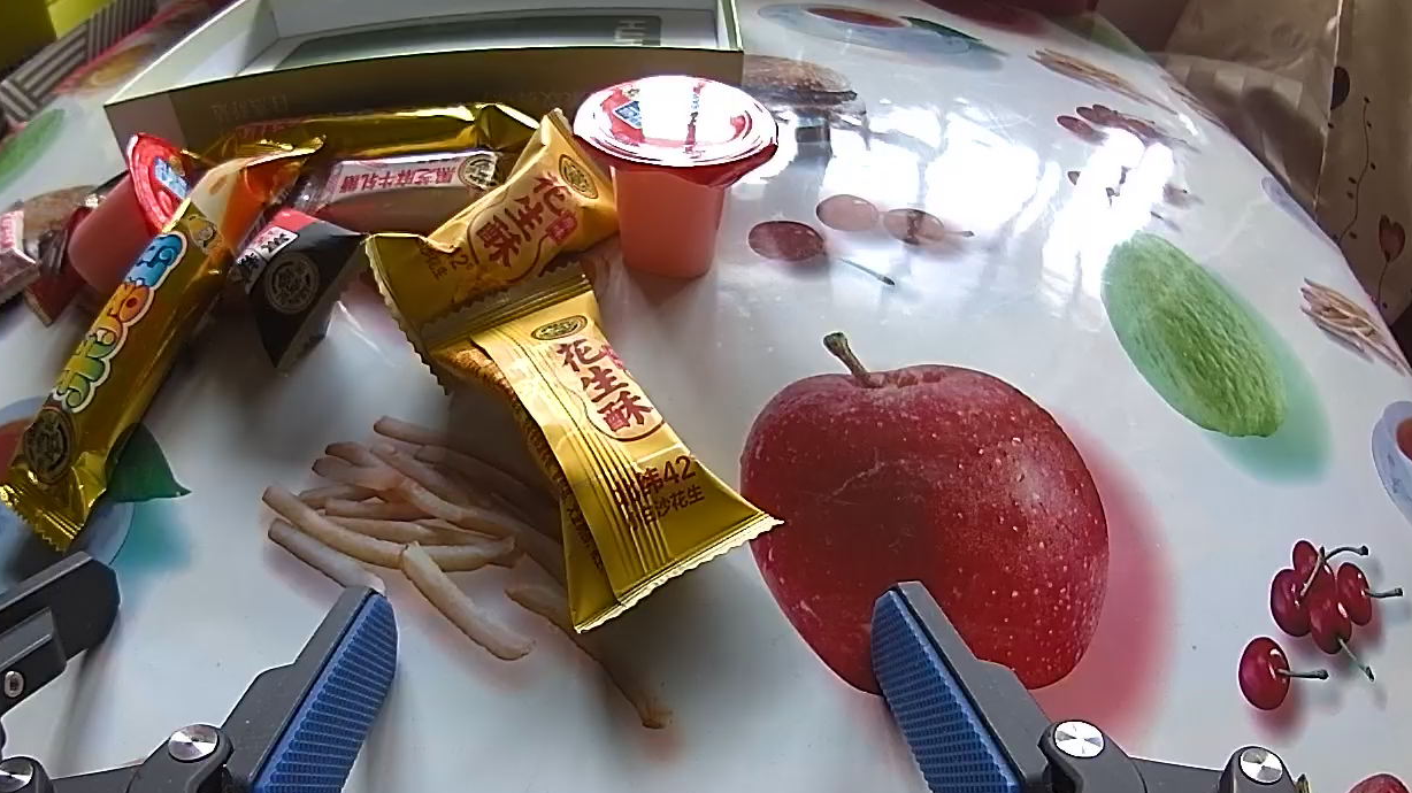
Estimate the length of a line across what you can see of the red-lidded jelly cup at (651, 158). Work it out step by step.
True size: about 4.0 cm
Opposite edges: (576, 116), (724, 200)
Size in pixels = sqrt((724 - 576)^2 + (200 - 116)^2) = 170 px
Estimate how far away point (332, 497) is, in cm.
13.8
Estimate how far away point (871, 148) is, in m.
0.224
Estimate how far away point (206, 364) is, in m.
0.164
